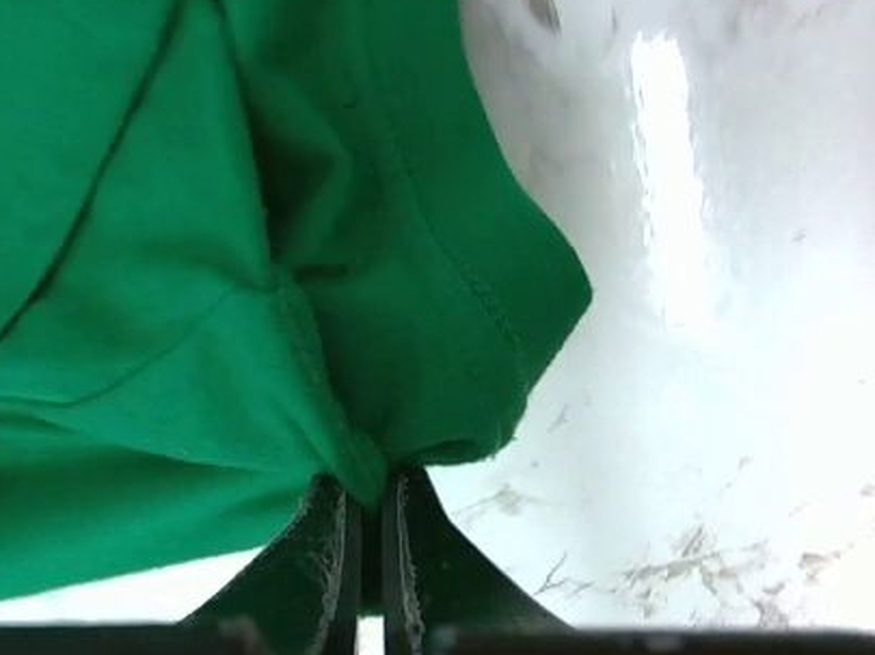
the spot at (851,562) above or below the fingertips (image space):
below
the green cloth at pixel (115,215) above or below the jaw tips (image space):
above
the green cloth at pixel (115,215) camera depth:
18.3 centimetres
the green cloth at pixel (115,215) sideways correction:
left 5.7 centimetres
